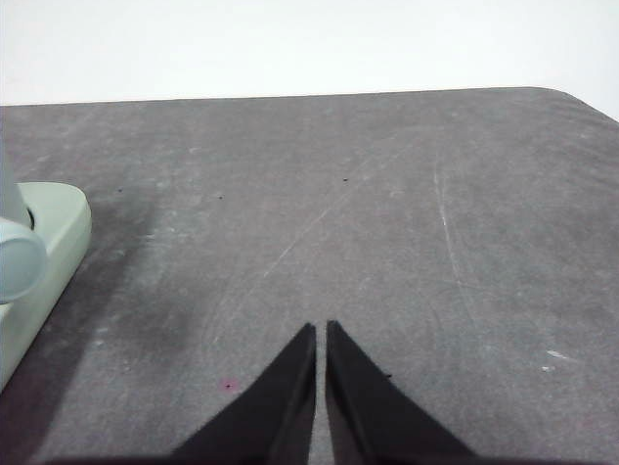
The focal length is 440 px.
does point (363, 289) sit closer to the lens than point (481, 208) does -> Yep
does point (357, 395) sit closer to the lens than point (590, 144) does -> Yep
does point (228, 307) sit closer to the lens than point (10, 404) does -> Nope
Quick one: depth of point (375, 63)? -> The distance from the camera to point (375, 63) is 67 centimetres.
